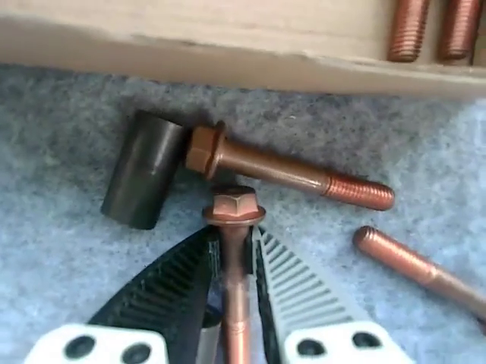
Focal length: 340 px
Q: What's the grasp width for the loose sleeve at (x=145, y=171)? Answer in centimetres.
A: 1.6 centimetres
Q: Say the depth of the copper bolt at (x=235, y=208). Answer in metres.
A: 0.100 metres
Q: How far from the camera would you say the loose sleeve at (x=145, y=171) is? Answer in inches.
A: 3.9 inches
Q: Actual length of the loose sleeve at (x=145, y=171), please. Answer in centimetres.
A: 3.3 centimetres
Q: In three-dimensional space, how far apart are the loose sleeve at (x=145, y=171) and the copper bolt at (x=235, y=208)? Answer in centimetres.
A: 2.8 centimetres
